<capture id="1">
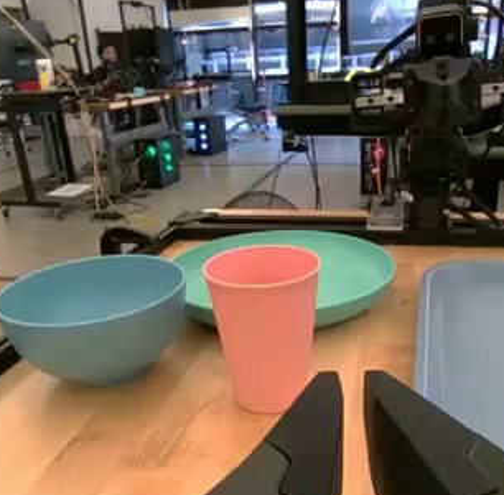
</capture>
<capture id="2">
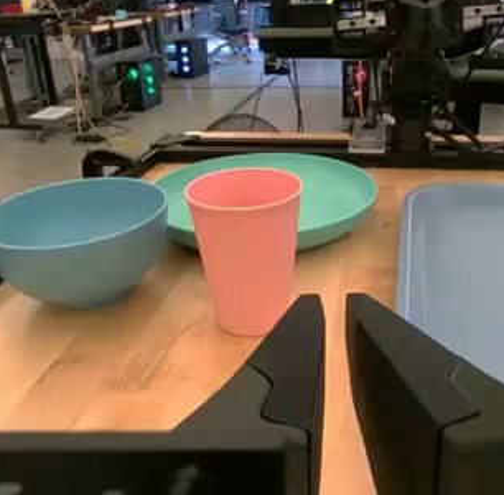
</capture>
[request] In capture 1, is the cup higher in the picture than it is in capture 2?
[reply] no
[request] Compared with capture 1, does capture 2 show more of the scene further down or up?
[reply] down
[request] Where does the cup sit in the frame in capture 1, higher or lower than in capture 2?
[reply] lower
